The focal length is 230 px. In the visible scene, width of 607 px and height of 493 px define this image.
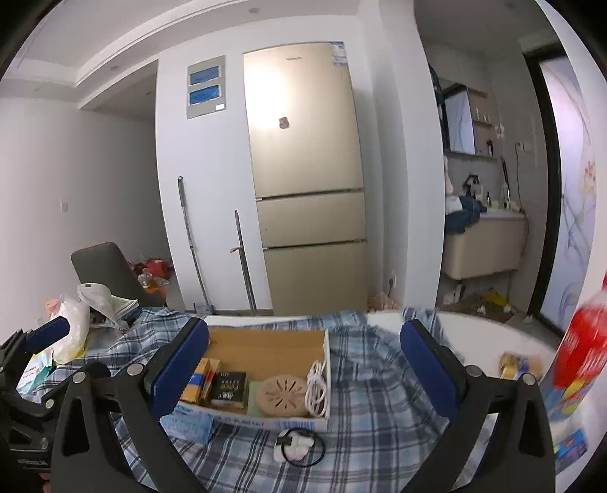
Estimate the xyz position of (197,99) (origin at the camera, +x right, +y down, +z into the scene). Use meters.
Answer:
(-0.793, -1.166, 1.348)

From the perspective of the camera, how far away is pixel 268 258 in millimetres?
1169

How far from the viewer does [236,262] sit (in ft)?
5.676

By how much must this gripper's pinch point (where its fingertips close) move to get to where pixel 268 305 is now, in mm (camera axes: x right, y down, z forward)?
(-270, 383, 1693)

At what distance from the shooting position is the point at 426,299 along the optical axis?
1.300 metres

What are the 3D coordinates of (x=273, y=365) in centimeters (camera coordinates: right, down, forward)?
(-4.9, 19.0, 36.1)

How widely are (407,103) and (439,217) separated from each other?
65.5 cm

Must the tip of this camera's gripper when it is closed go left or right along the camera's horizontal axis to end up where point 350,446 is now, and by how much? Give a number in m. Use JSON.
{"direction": "right", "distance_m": 0.057}

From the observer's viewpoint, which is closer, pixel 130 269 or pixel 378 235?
pixel 130 269

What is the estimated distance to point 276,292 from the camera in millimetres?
1223

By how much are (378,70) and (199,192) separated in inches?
59.94

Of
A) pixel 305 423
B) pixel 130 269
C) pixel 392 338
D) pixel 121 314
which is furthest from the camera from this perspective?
pixel 130 269

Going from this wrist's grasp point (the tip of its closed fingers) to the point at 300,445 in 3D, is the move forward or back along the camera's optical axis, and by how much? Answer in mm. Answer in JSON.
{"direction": "forward", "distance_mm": 67}

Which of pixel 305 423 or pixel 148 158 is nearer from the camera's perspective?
pixel 305 423

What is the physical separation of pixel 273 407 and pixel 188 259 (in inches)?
68.40

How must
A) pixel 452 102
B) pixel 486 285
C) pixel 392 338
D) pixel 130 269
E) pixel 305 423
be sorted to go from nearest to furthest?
pixel 305 423
pixel 392 338
pixel 130 269
pixel 452 102
pixel 486 285

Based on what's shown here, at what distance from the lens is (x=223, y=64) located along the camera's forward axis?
125.7 centimetres

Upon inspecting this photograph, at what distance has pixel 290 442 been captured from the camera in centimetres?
20.2

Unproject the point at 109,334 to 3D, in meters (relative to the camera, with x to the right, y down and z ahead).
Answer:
(-0.447, 0.189, 0.379)

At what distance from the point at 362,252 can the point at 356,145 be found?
20.41 inches

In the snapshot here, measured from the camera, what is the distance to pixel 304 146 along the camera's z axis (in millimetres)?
994

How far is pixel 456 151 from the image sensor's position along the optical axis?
132.7 centimetres

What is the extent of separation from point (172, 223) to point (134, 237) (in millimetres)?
1611

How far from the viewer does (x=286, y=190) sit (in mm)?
1062

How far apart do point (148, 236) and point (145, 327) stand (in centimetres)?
317.2

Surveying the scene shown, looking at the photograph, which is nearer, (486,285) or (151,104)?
(486,285)

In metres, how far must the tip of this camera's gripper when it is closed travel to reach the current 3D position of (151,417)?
0.098
